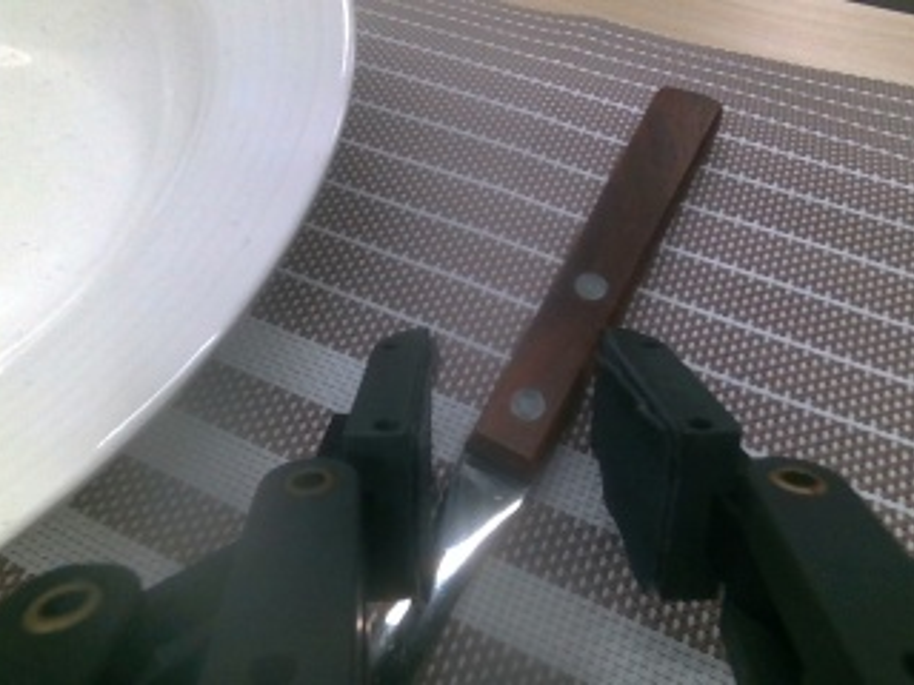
Operator: How must the striped placemat seen at 841,292 translate in the camera frame (left/right, up/down, forward/back) to arrive where the white plate seen at 95,135 is? Give it in m. Count right and down and forward as positive.
Robot: [-0.157, -0.036, 0.016]
Operator: Looking at the picture, would you say the brown wooden handle is left or right of the striped placemat seen at 841,292?
Robot: left
Operator: Looking at the picture, is the brown wooden handle down or up from the white plate seen at 95,135? Just say which.
Robot: down
Operator: is the brown wooden handle more than 0.03 meters across
Return a boolean.
Robot: False
